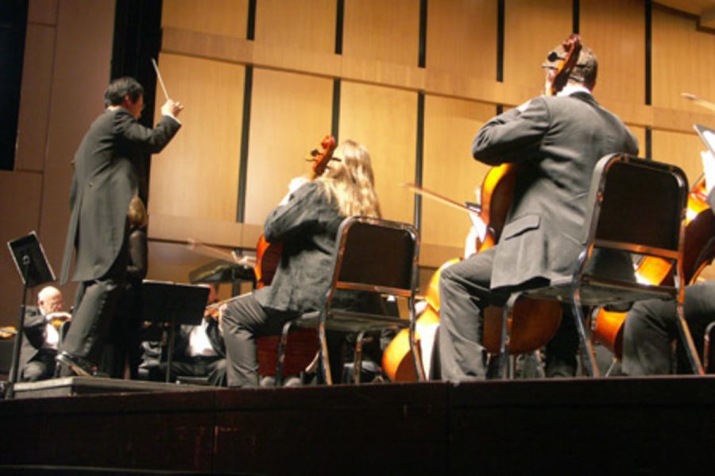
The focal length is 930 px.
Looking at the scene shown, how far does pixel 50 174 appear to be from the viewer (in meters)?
6.91

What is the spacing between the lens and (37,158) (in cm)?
693

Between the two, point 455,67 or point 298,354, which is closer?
point 298,354

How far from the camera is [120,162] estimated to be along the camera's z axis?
3.89m

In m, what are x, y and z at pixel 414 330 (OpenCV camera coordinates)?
(0.21, 0.33, 3.37)

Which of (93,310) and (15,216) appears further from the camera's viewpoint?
(15,216)

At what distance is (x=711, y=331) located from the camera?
286 centimetres

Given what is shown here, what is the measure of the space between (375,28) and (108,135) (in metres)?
4.61

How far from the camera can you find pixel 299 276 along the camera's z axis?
3.71 meters

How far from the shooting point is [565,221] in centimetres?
272

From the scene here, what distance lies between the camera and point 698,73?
346 inches

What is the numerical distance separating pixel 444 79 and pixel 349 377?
11.0ft

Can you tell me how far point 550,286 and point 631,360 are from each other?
1.49 feet

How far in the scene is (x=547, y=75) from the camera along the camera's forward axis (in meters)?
3.04

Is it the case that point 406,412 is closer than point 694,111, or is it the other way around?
point 406,412

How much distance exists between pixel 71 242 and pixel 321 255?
104cm

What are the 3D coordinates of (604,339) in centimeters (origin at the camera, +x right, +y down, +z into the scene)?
(90, 37, 340)

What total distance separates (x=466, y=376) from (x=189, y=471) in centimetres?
90

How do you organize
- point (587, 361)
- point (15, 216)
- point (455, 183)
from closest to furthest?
1. point (587, 361)
2. point (15, 216)
3. point (455, 183)

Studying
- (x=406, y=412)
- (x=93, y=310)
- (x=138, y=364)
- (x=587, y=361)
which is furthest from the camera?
(x=138, y=364)

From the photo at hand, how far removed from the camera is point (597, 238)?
8.31 ft

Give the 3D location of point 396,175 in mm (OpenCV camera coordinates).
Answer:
(336, -536, 7938)

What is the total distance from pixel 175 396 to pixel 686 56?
7.64m
